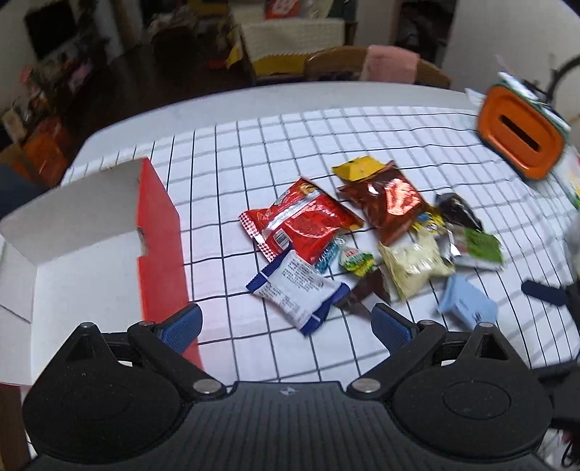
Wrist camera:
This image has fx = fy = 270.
1. What is the depth value of the red bag at pixel <301, 221>? Roughly is fine.
29 centimeters.
2. What's the 3D distance the open red box at pixel <157, 232> to the red bag at pixel <301, 221>? Roughly is fine.
15 centimeters.
3. How far from the camera would you say the checked tablecloth at pixel <253, 152> is? Roughly is fine.
39 centimeters.
4. Which is closer to the camera if you compare the open red box at pixel <157, 232> and the brown foil bag at pixel <388, 203>?
The open red box.
5. how far away is the point at <397, 150> from the camera in this shot
Roughly is fine.
40 centimeters.
